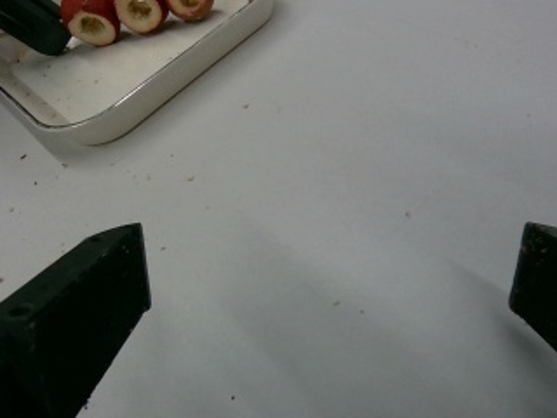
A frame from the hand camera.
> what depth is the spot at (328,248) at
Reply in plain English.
The estimated depth of the spot at (328,248) from the camera is 12.5 cm.
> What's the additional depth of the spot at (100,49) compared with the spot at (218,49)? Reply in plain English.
With the spot at (218,49) set to zero depth, the spot at (100,49) sits at 3.9 cm.
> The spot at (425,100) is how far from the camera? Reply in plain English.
The range from the camera to the spot at (425,100) is 15.2 cm.
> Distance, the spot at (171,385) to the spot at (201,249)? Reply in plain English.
The spot at (171,385) and the spot at (201,249) are 4.5 cm apart.
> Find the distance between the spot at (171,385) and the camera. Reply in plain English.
From the lens, the spot at (171,385) is about 11.2 cm away.
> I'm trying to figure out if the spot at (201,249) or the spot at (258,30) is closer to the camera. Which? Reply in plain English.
In the depth comparison of the spot at (201,249) and the spot at (258,30), the closer one is the spot at (201,249).
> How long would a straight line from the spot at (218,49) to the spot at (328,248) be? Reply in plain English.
The spot at (218,49) and the spot at (328,248) sit about 12.4 cm from each other.
